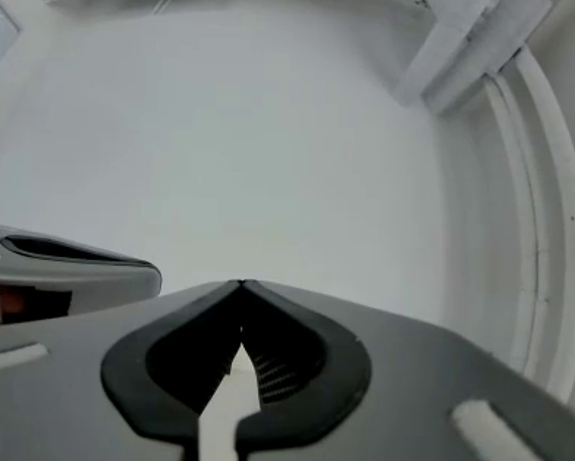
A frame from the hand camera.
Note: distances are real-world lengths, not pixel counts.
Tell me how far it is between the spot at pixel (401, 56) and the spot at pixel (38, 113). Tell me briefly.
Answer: 230.0 centimeters
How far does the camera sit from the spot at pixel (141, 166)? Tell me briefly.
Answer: Approximately 78.3 centimeters.
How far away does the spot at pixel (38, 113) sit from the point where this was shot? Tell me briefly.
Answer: I'd say 69.7 centimeters.
